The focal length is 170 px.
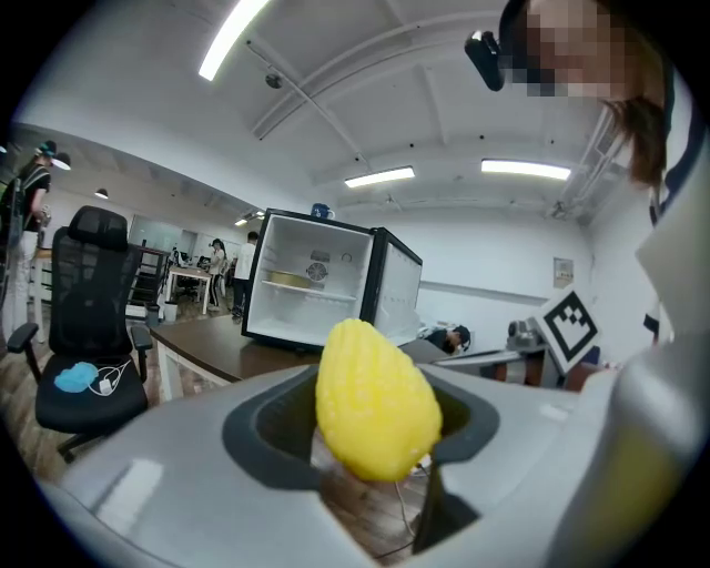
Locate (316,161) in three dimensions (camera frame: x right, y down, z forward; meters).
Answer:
(-0.810, -2.455, 2.875)

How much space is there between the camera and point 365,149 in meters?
2.421

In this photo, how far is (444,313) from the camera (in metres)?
3.162

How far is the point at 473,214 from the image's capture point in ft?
9.659

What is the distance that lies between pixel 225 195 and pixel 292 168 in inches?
60.67

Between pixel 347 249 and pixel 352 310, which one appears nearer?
pixel 352 310

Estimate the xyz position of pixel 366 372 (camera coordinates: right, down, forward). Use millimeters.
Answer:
(5, 48, 84)

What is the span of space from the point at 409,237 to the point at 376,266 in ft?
11.387

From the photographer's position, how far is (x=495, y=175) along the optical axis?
6.711 ft

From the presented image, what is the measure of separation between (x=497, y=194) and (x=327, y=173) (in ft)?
11.414

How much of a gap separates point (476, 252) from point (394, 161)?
2322mm

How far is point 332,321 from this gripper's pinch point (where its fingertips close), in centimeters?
69.3

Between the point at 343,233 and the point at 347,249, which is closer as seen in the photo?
the point at 343,233

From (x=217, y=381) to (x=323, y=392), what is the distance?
1.510ft

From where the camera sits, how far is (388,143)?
2.230 m

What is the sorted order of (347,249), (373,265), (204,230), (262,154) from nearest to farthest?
(373,265) → (347,249) → (262,154) → (204,230)

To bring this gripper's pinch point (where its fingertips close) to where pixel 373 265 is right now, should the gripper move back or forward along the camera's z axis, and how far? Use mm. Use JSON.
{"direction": "forward", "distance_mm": 466}

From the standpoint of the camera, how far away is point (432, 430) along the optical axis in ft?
0.206

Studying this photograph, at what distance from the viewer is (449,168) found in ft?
7.504

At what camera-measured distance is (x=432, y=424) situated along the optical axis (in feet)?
0.211

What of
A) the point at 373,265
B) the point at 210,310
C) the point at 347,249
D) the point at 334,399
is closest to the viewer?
the point at 334,399

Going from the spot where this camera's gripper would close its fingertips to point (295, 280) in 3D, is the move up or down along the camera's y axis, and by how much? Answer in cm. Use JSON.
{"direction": "up", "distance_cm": 6.6}

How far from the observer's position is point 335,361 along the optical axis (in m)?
0.096

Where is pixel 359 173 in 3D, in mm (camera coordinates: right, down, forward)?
(58, -2235, 3041)

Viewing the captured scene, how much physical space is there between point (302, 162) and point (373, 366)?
3964 mm

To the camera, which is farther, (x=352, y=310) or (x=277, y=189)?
(x=277, y=189)

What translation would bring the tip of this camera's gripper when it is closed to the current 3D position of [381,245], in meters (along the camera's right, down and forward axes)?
(0.075, -0.184, 0.458)
